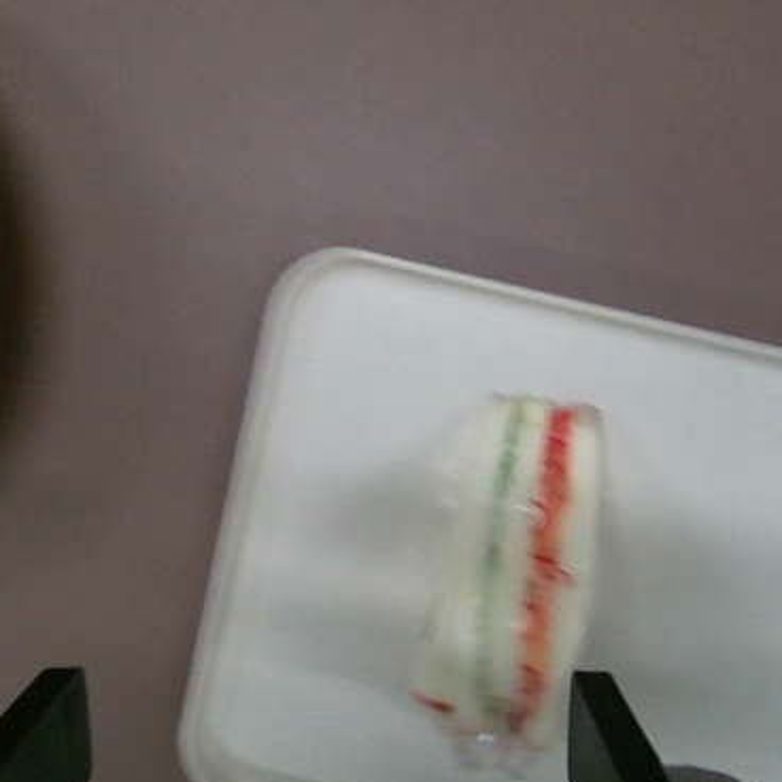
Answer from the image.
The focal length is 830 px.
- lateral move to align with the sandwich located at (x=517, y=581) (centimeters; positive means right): 6
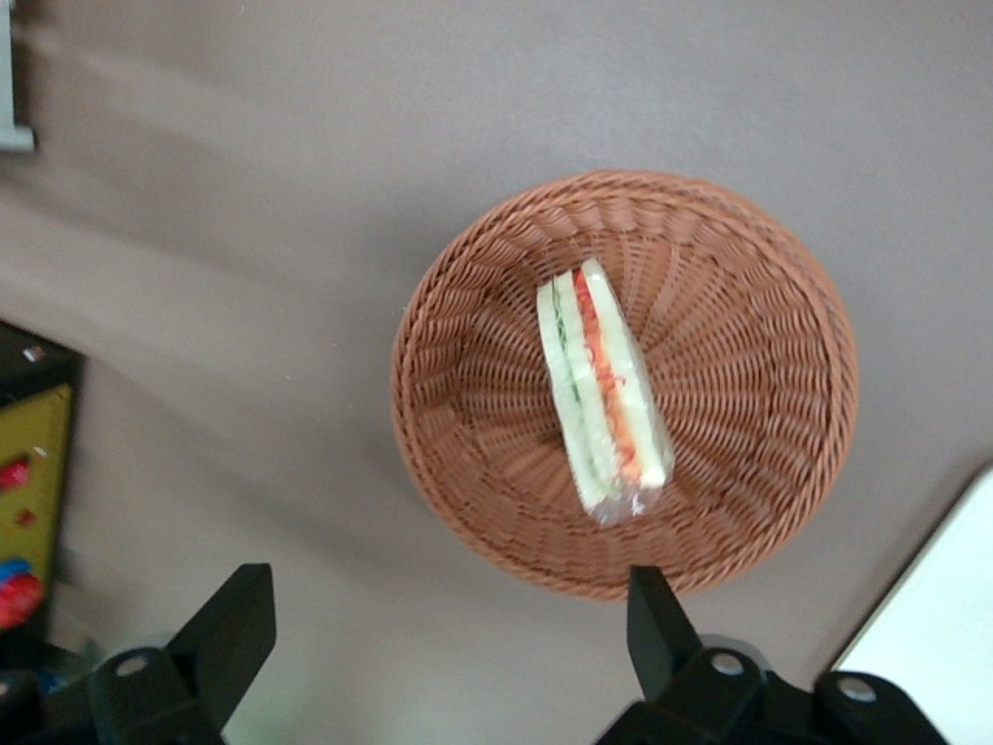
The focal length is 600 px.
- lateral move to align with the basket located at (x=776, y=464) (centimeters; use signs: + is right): 20
